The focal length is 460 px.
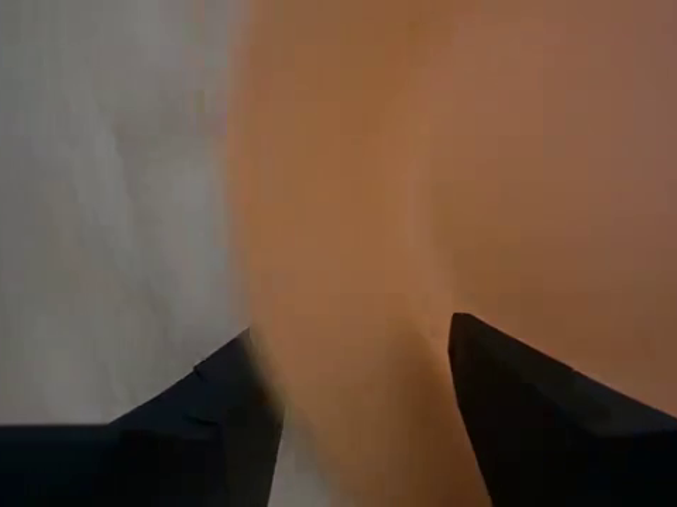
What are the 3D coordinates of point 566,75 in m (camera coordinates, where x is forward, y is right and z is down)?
(0.134, 0.065, -0.051)

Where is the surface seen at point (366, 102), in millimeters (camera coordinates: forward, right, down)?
(137, 8, -45)

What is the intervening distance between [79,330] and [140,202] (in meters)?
0.04

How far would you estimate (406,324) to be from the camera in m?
0.13

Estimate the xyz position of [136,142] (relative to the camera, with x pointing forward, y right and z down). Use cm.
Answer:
(14.4, -6.5, -3.5)

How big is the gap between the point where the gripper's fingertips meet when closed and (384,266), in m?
0.03

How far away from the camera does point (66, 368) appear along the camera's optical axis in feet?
0.44

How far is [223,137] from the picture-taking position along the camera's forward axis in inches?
5.58

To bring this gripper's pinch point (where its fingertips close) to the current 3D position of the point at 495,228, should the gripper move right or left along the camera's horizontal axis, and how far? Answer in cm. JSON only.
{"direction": "right", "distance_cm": 3.7}

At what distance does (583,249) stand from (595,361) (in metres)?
0.03

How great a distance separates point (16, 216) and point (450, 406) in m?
0.14

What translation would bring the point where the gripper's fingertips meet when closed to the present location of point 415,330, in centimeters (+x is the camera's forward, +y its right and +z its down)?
(1.8, 1.5, 0.2)

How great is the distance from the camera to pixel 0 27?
5.98 inches

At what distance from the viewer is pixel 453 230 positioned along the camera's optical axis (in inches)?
5.14

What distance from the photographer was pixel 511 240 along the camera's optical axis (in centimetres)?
12.9

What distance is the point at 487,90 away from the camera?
13.5 cm

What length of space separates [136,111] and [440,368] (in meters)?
0.12

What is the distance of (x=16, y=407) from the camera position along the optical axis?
13.4 cm

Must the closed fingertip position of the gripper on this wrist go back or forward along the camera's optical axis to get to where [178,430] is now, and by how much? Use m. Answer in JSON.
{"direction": "back", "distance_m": 0.054}

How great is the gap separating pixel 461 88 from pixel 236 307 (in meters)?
0.09

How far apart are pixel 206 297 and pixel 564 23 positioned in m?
0.13

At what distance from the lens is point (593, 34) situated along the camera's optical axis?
13.5 centimetres
